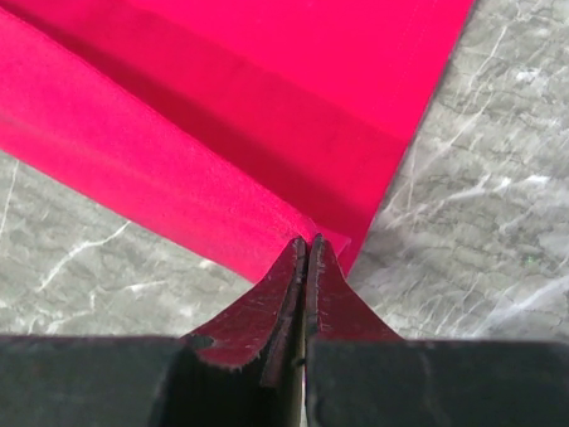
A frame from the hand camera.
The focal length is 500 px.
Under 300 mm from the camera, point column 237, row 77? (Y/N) Y.
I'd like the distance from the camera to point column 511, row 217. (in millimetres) 208
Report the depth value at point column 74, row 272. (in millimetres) 282
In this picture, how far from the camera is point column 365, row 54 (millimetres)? 215
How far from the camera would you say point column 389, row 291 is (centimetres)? 22.9
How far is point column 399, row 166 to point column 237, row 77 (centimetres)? 8.8
